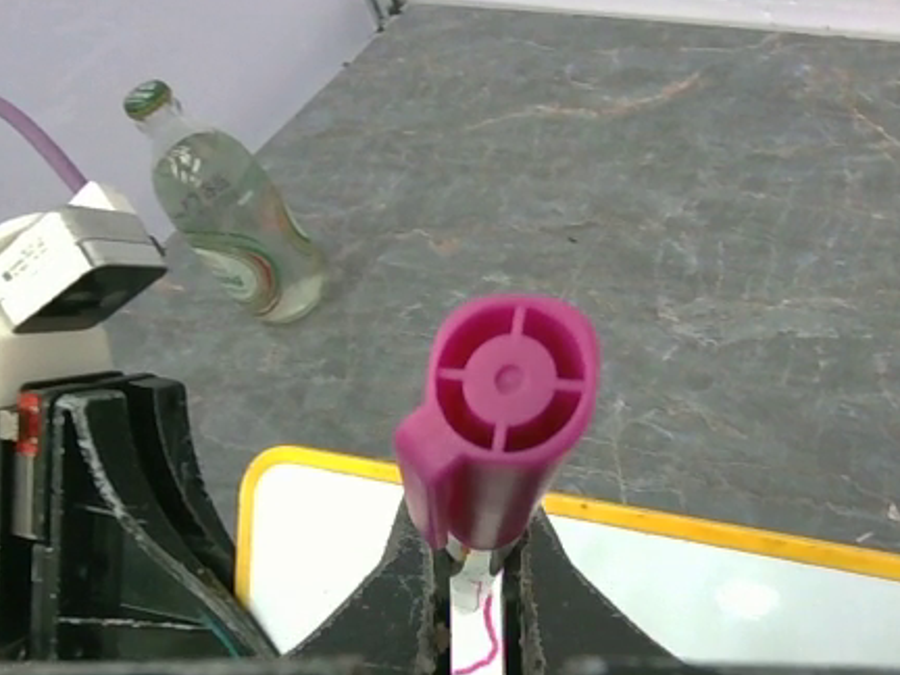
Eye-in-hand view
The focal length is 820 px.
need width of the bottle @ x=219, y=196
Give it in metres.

0.064

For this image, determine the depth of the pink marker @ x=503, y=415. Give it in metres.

0.062

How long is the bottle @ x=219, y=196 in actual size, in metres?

0.171

